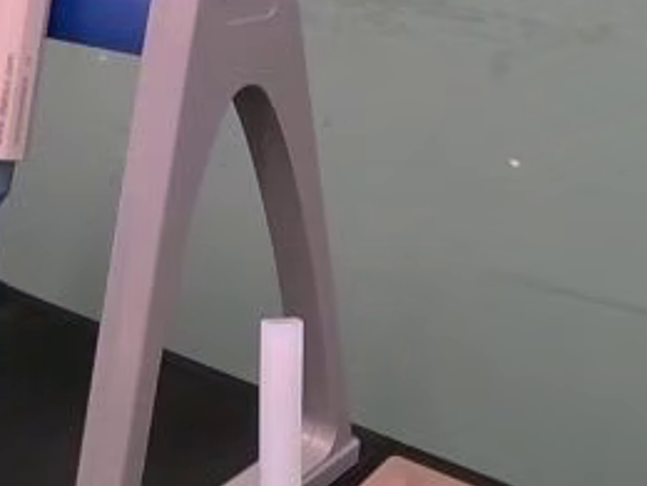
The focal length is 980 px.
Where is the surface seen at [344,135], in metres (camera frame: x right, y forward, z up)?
(0.015, 0.772, 0.084)

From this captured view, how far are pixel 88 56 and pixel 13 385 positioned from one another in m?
0.447

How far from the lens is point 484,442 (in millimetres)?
793

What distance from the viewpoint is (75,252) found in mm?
970

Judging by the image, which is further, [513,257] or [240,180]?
[240,180]

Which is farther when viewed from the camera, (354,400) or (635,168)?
(354,400)

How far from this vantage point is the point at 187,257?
883 mm

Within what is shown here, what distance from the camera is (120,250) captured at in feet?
1.059

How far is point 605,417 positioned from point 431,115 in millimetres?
248

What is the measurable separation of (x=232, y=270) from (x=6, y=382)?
36.6cm

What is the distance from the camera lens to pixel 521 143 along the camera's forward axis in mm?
697

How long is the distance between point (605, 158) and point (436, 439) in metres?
0.277

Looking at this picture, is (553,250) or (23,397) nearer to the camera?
(23,397)

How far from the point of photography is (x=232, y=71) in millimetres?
325

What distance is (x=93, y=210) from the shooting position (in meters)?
0.937

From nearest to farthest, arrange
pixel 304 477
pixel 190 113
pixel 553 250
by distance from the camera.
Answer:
1. pixel 190 113
2. pixel 304 477
3. pixel 553 250

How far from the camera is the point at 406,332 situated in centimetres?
79.8

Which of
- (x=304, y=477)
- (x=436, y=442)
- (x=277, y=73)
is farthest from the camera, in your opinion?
(x=436, y=442)

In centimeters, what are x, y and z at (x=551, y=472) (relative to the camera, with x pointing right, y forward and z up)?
(16.9, 77.0, -17.1)

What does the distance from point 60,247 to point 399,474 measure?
682 mm

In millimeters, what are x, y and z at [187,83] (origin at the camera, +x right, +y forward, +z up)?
(-44, 309, 51)

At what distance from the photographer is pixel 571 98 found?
0.669 m

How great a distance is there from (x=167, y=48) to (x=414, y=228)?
472 mm
